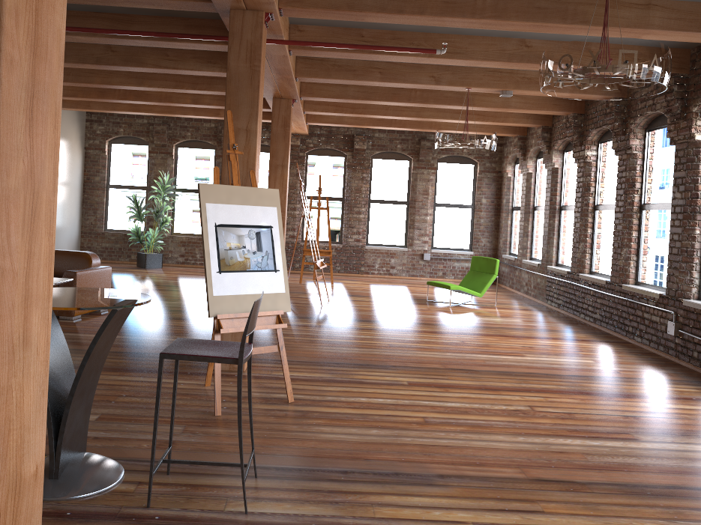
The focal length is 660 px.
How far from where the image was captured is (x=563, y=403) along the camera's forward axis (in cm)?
536

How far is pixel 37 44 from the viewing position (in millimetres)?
1363

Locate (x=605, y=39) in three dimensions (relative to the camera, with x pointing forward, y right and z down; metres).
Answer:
(3.95, 1.53, -1.34)

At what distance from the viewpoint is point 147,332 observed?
7.16 metres

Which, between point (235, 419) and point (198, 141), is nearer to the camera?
point (235, 419)

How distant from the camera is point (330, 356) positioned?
6559 mm

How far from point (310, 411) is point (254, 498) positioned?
1.46 m

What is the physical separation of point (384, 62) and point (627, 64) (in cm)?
490

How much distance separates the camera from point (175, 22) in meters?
6.90

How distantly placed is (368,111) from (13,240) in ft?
34.2

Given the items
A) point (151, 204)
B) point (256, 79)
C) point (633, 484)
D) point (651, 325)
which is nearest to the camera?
point (633, 484)

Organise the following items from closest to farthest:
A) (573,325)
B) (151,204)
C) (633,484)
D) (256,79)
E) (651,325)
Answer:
(633,484), (256,79), (651,325), (573,325), (151,204)

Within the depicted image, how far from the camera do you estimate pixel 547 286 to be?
37.9 ft

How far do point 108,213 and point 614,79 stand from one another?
41.6ft

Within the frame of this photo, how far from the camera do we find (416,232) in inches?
589

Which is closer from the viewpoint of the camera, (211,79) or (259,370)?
(259,370)

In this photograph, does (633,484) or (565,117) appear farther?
(565,117)

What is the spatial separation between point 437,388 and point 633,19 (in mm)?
3563

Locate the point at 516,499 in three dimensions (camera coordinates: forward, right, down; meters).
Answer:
(3.47, 0.85, 1.21)

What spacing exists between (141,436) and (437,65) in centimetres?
619

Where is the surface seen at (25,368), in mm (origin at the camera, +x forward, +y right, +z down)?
(1428, -697, 228)

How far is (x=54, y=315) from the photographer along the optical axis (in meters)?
3.49

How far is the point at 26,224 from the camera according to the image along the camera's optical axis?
1.38 metres
